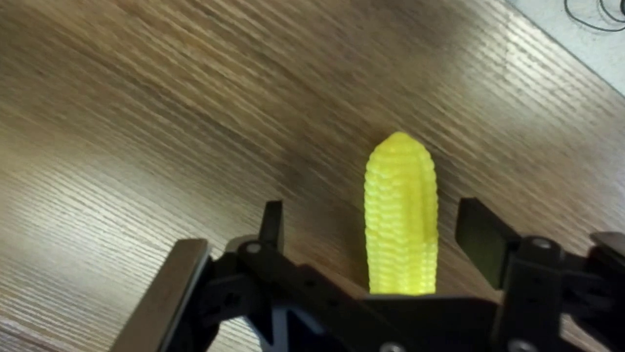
Query: Estimate how far from the lens pixel (83, 35) is. Use millimeters.
Result: about 150 millimeters
Query: camera to pixel (257, 107) distance pls
Use millimeters.
Result: about 158 millimeters
Query: Given 360 millimeters, is pixel (260, 35) nearer the camera than that? Write 1 for yes and 0 for no.
Result: 1
Query: Less than 120 millimeters between the lens and pixel (138, 79)? Write 1 for yes and 0 for no.
Result: 0
Query: Which is at less depth: pixel (600, 278) or the corn seen at (402, 217)?
Result: pixel (600, 278)
Query: So how far is pixel (260, 35) from the corn seen at (402, 217)? Use millimeters.
Result: about 94 millimeters
Query: Roughly how far is pixel (138, 79) from pixel (257, 107) in the actual scene? Use millimeters.
Result: about 52 millimeters
